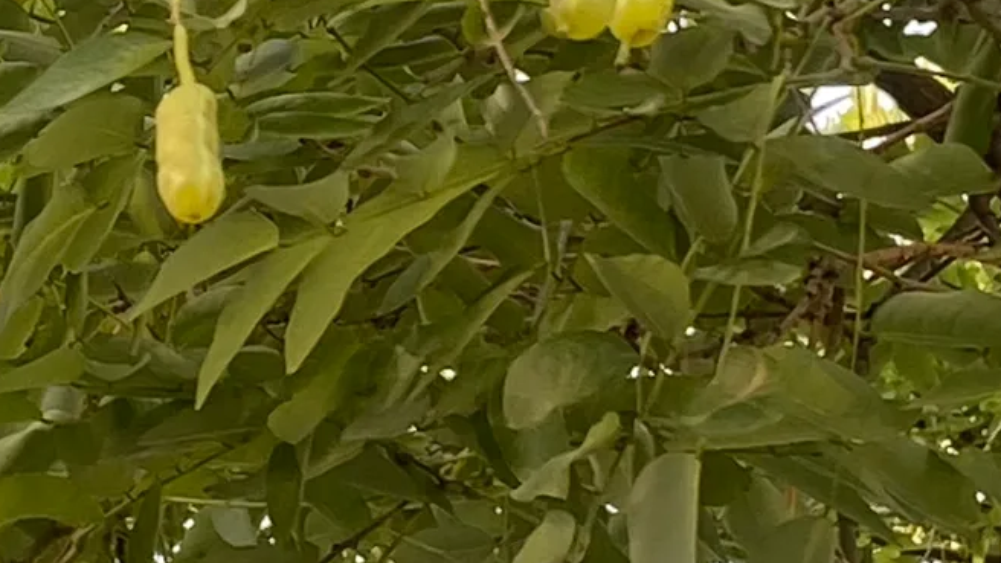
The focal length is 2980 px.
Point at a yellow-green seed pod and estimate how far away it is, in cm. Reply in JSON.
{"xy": [188, 154], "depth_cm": 48.7}
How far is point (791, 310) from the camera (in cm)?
67.1
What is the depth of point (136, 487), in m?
0.660
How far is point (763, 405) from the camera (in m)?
0.552
